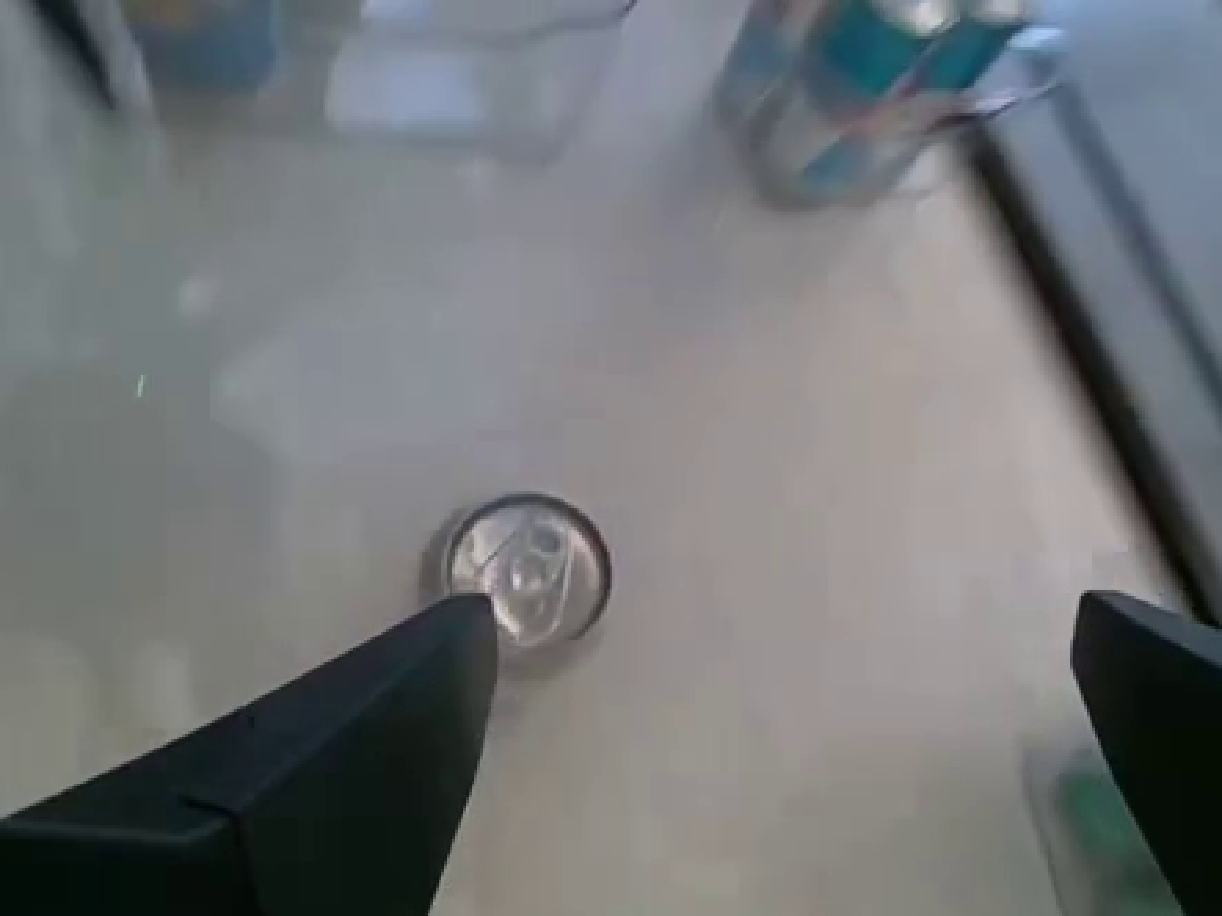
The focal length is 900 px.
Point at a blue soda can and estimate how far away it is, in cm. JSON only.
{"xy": [889, 17], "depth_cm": 41.8}
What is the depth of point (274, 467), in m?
0.39
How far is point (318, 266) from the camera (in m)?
0.42
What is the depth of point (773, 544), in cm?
45.3
